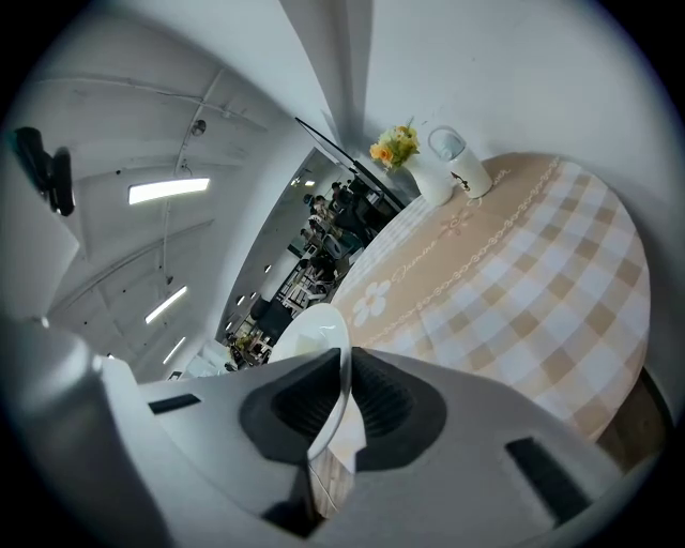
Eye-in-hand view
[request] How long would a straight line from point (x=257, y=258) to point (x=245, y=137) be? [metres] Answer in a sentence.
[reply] They're about 2.87 metres apart.
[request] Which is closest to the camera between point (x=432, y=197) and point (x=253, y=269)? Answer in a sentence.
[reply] That's point (x=432, y=197).
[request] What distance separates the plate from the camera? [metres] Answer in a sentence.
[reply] It's about 0.14 metres away.
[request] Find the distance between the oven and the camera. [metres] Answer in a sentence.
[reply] I can't tell, because I don't see any oven.
